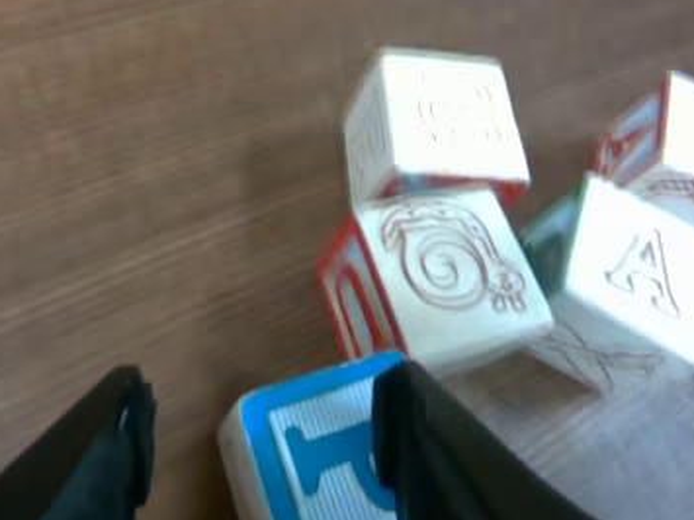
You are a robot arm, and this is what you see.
To place the cream cube seen at 693,151 at the red-lettered cube seen at 433,296, the robot would have to move it horizontally to the left in the image.
The way the red-lettered cube seen at 433,296 must go, vertically in the frame, to land at the cream cube seen at 693,151 is up.
